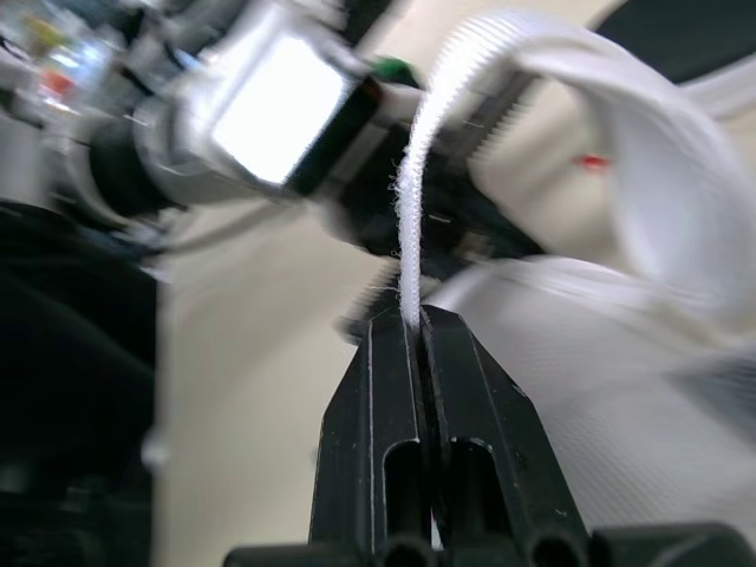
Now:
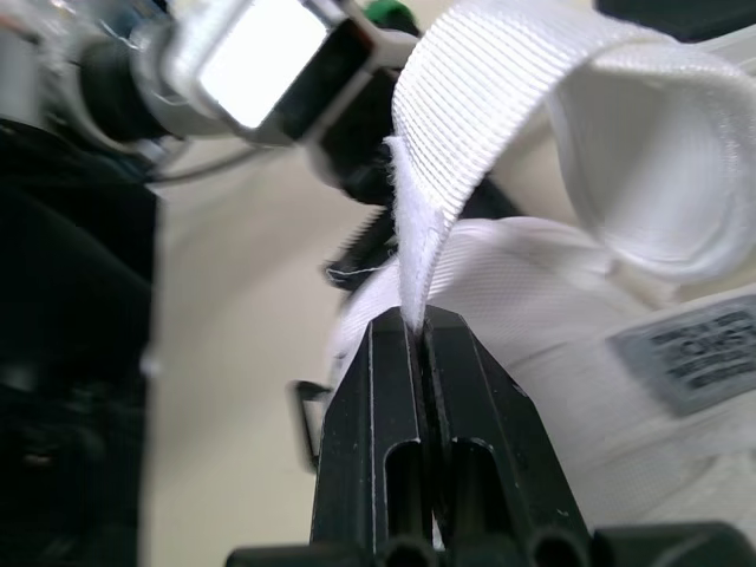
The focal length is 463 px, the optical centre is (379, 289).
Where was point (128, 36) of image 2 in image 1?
[132, 113]
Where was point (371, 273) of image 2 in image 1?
hidden
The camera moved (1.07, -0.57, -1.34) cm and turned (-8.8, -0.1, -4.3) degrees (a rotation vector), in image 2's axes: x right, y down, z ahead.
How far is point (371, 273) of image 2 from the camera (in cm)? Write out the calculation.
Same point in image 1: hidden, so can't triangulate
Estimated depth ≈ 17.0 cm
